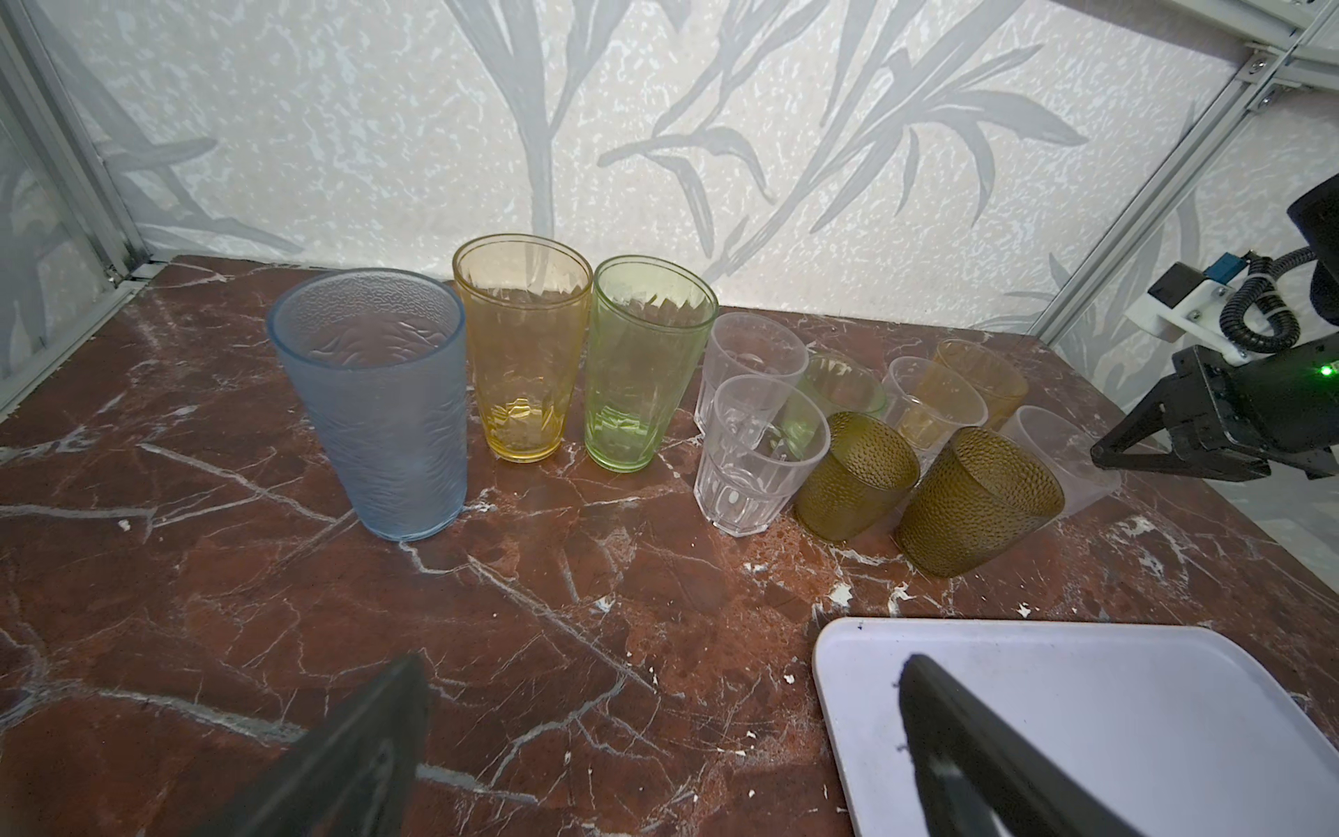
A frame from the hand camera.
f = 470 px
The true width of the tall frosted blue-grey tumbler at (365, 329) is 8.0 cm.
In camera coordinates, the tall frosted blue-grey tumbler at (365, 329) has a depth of 26.6 cm.
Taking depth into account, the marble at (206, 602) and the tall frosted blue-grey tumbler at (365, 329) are 16.2 cm apart.
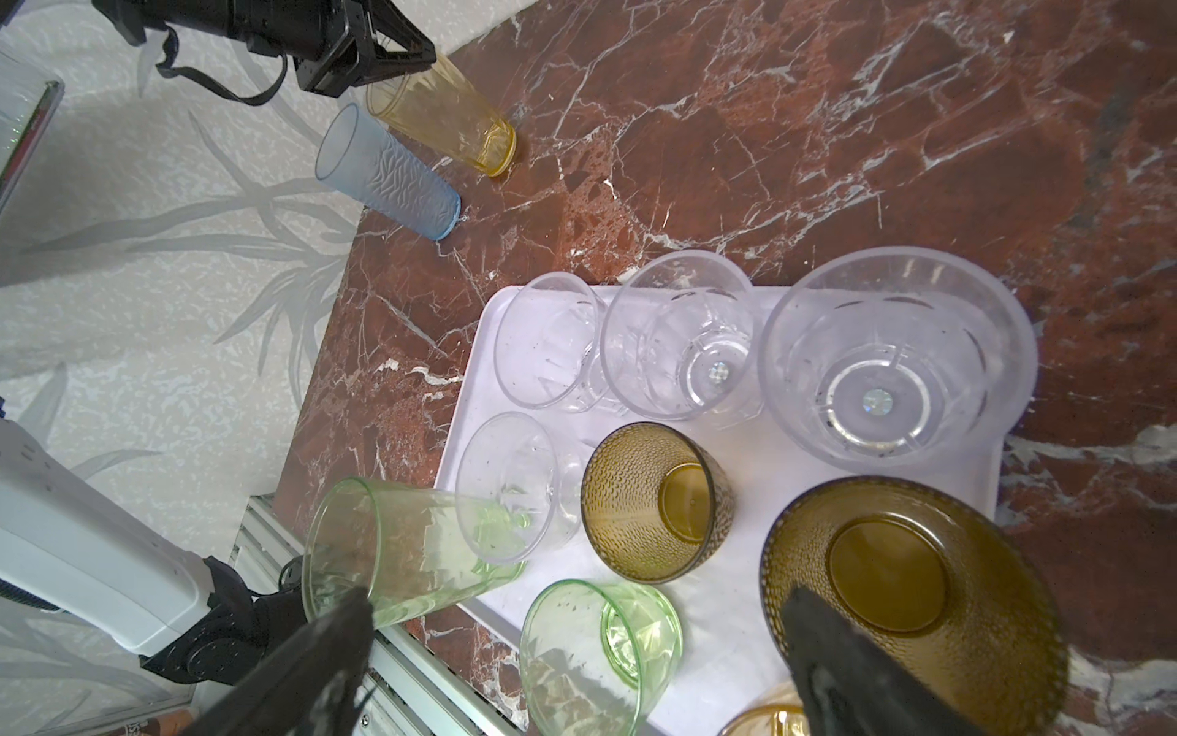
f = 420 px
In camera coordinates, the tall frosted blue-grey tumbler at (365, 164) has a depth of 42.5 cm.
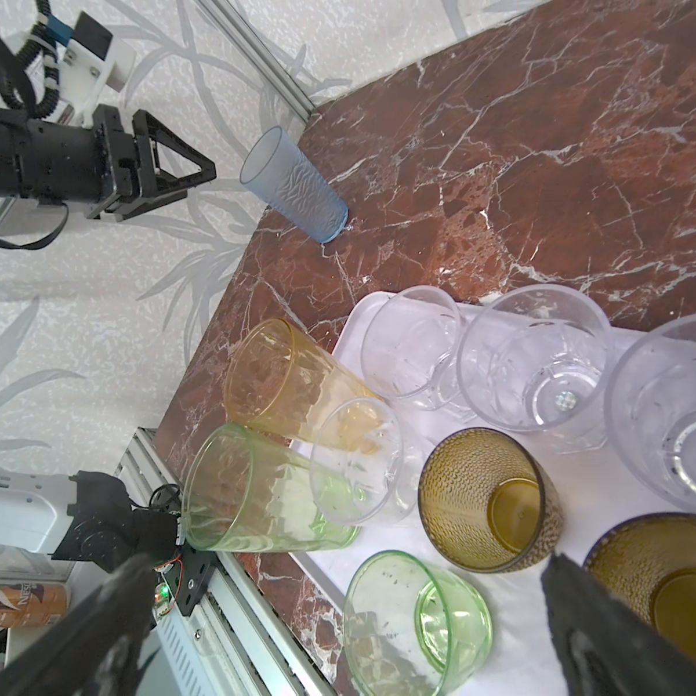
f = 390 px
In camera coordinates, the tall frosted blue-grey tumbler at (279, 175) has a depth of 49.0 cm.
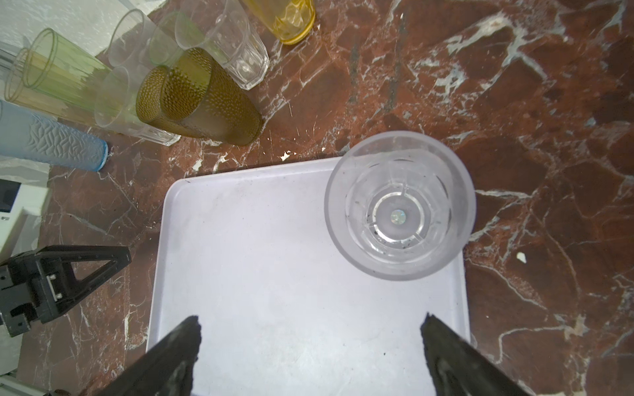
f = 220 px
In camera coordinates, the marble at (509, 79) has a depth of 19.7 cm.
